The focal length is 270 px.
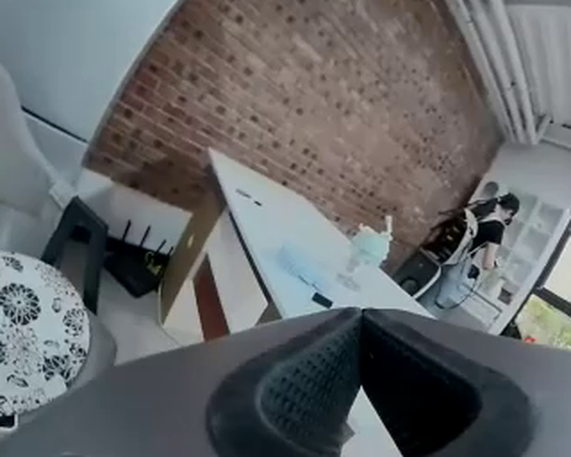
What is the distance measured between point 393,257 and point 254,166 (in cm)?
179.5

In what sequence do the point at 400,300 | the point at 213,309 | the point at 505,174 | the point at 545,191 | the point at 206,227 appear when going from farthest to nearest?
the point at 505,174, the point at 545,191, the point at 206,227, the point at 213,309, the point at 400,300

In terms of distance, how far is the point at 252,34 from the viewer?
3.721 ft

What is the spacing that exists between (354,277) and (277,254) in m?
0.204

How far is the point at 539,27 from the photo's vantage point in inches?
45.21

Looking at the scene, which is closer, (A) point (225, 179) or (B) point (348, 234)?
(A) point (225, 179)

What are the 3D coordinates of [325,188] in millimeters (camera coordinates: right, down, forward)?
(267, -270, 1811)

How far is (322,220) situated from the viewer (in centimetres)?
123.4

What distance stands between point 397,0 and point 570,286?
3.424 m

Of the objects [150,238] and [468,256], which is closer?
[150,238]

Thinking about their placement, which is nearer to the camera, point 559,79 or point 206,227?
point 206,227

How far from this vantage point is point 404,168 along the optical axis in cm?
202.9

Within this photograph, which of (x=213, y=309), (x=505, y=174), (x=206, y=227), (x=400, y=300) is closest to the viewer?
(x=400, y=300)

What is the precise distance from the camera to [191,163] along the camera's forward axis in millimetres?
1388

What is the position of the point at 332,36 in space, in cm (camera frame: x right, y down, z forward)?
(21.8, -106.6, 125.7)

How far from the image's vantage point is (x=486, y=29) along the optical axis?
4.188 ft

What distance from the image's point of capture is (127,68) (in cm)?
58.8

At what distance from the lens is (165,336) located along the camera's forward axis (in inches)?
46.62

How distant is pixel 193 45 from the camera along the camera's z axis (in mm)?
1080

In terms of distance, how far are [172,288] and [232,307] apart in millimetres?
500

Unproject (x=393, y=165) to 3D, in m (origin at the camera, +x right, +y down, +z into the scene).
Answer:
(0.840, -0.490, 1.961)

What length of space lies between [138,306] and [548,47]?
11.122 feet

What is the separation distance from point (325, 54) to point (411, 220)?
5.829ft
